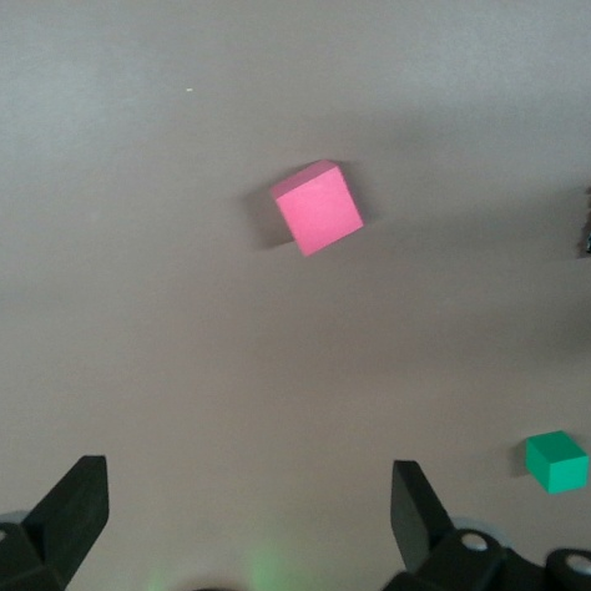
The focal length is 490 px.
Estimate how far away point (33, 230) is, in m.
0.461
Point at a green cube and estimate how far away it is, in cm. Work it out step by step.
Pixel: (557, 461)
Endpoints: (528, 467), (588, 455)
Size in the image = √((588 − 528)² + (467 − 455)²) = 61 px
Actual size ≈ 7.1 cm
Distance = focal length × actual size / size in the image = 490 × 7.1 / 61 = 57.0 cm
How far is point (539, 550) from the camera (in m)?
0.707
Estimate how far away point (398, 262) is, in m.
0.512
